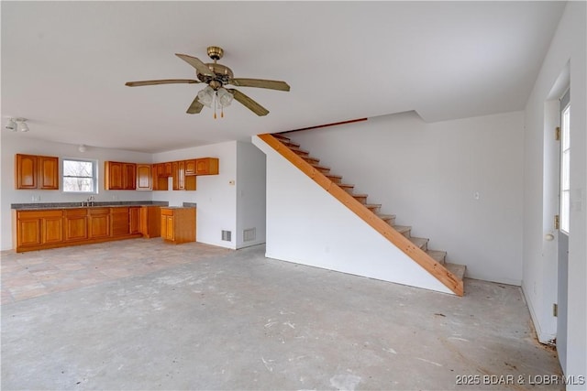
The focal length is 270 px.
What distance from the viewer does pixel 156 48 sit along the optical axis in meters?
2.21

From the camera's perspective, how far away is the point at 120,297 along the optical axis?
3.40 m

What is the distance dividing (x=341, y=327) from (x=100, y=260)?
4924 millimetres

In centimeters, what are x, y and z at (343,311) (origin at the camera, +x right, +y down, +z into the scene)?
(56, 131, 303)

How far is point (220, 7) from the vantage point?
173cm

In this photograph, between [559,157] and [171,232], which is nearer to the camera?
[559,157]

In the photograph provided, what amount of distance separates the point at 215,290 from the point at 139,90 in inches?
105

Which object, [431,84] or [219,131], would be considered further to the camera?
[219,131]

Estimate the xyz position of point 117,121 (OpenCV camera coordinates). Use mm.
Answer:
(-2980, -1261, 4570)

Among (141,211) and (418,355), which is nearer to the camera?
(418,355)

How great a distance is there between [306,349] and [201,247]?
4.74 meters

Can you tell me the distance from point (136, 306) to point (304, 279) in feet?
7.42

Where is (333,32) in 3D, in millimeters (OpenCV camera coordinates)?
(298, -1221, 2014)

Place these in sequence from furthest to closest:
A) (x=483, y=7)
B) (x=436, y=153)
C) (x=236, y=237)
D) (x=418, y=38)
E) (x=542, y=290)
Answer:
(x=236, y=237), (x=436, y=153), (x=542, y=290), (x=418, y=38), (x=483, y=7)

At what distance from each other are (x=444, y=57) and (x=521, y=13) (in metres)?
0.60

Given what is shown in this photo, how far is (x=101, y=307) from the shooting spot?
3104 millimetres

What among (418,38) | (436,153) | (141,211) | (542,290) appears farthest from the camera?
(141,211)

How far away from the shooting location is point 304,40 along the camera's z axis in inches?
83.2

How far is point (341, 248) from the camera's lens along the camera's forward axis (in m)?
4.61

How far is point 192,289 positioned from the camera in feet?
12.0

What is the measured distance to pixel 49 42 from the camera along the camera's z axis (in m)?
2.15

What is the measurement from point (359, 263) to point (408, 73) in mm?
2891

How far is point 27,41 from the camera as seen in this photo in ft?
6.98
